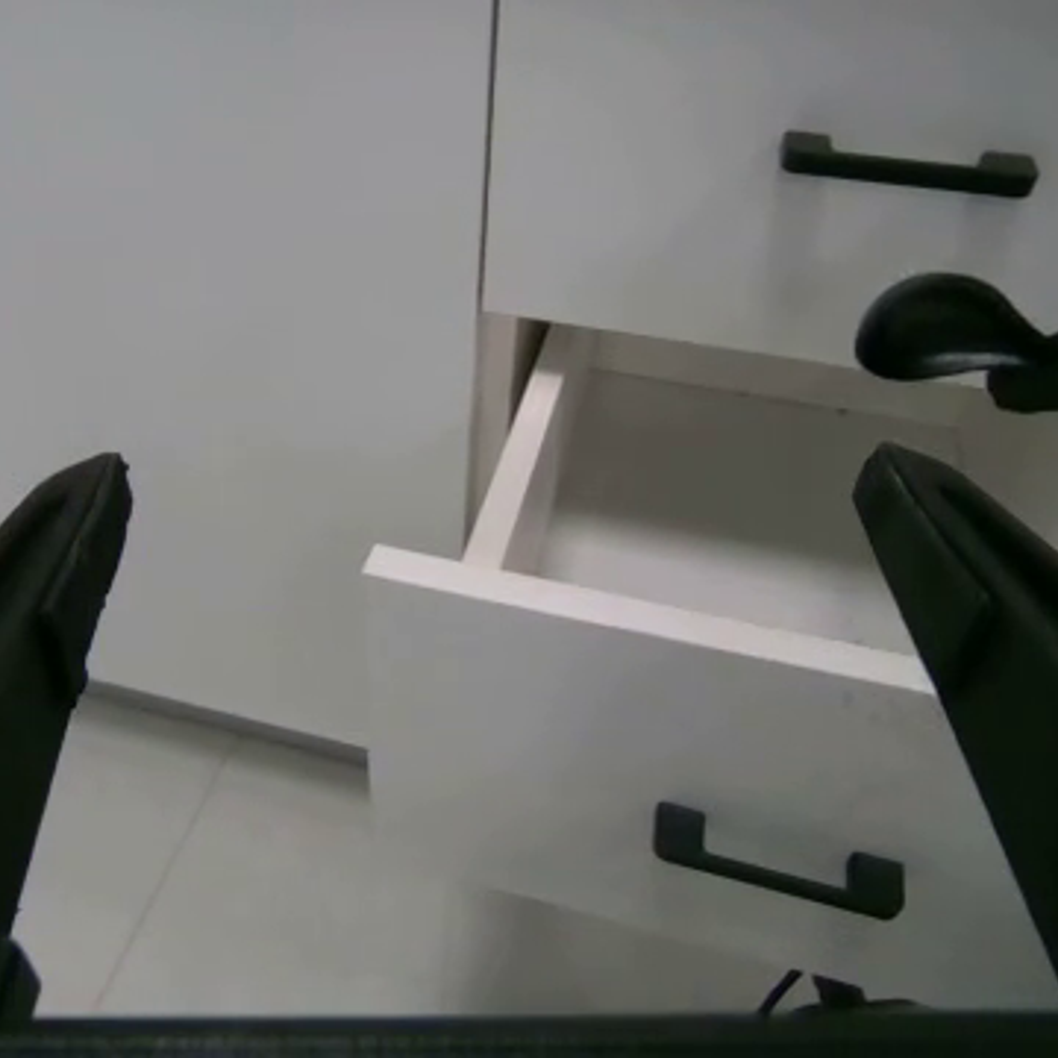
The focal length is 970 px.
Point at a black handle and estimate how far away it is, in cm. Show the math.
Pixel: (906, 168)
Opposite edges: (779, 151), (1037, 178)
Span in the image = √((1037 - 779)² + (178 - 151)²) = 259 px
Actual span ≈ 10.5 cm
Depth = focal length · actual span / span in the image = 970 · 10.5 / 259 = 39.3 cm
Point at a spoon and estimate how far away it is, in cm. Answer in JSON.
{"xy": [941, 324], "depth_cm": 29.8}
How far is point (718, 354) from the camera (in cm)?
72.7
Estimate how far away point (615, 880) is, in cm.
46.3
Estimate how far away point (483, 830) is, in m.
0.47
